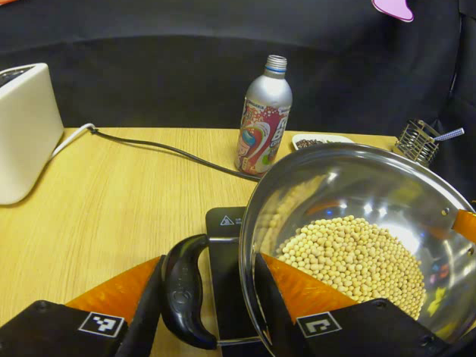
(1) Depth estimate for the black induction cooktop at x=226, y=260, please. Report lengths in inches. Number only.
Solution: 6.8
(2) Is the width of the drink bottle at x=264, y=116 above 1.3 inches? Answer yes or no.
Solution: Yes
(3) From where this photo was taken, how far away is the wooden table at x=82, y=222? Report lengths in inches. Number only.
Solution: 9.6
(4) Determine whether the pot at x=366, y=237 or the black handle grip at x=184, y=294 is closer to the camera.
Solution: black handle grip
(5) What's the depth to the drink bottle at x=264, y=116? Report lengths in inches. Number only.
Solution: 11.0
